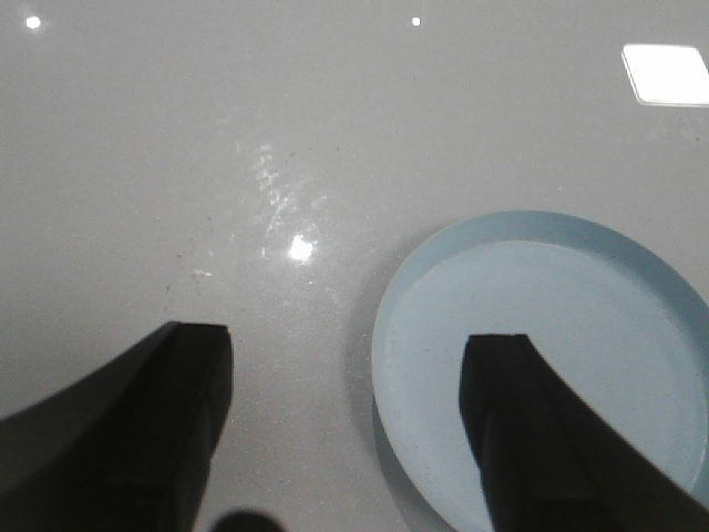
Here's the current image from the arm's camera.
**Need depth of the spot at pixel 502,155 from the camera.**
I'd say 36.3cm.

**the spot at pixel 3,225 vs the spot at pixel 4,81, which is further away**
My answer is the spot at pixel 4,81.

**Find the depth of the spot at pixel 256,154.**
Somewhere near 35.6cm.

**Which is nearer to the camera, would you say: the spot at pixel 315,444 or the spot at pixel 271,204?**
The spot at pixel 315,444 is nearer the lens.

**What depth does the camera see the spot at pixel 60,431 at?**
About 7.4cm.

